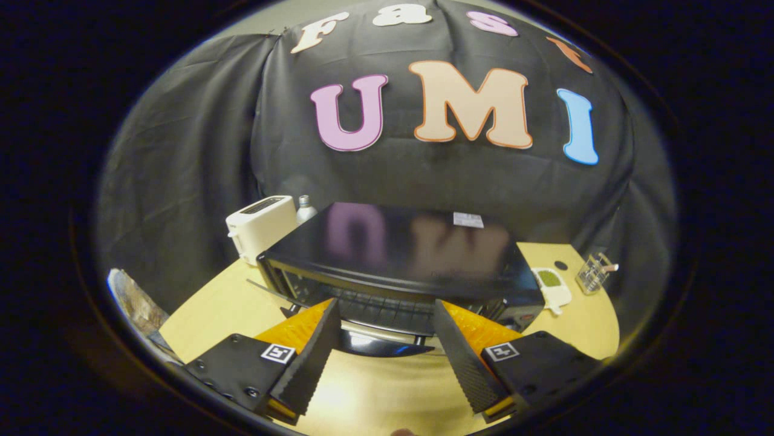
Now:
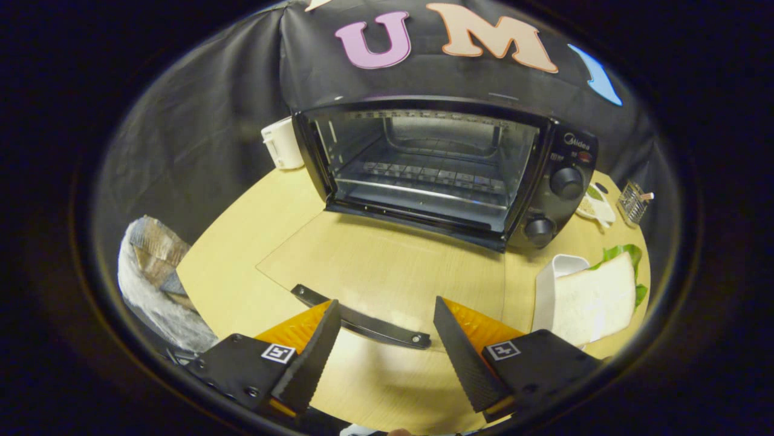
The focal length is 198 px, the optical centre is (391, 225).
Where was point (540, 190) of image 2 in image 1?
hidden
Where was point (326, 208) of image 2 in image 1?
hidden
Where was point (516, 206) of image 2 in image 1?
hidden
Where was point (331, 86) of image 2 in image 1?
[299, 164]
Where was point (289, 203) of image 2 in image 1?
[257, 311]
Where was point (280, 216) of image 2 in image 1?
[250, 324]
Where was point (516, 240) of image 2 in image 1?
hidden
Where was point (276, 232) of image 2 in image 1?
hidden
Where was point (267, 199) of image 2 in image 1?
[235, 297]
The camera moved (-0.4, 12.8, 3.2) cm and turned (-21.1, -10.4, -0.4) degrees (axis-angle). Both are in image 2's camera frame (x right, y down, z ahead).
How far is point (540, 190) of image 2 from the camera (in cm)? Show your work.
Match in image 1: hidden, so can't triangulate
Depth ≈ 15.2 cm
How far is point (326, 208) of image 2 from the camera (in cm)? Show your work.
Match in image 1: hidden, so can't triangulate
Depth ≈ 29.8 cm
